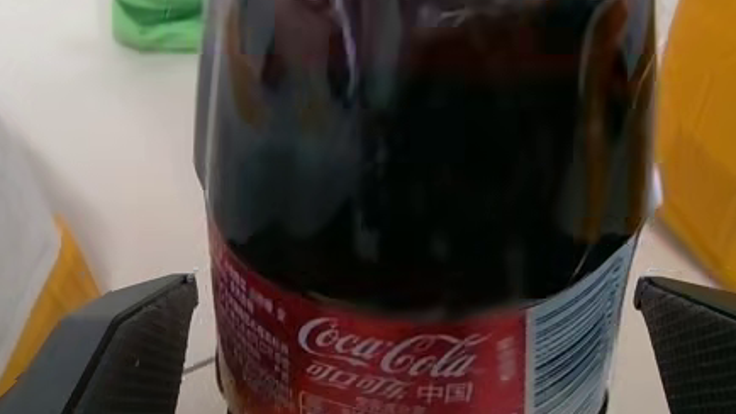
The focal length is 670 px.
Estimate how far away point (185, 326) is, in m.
0.100
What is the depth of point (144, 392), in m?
0.082
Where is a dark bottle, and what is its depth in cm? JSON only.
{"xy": [411, 367], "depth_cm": 6.2}
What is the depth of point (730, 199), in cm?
17.8
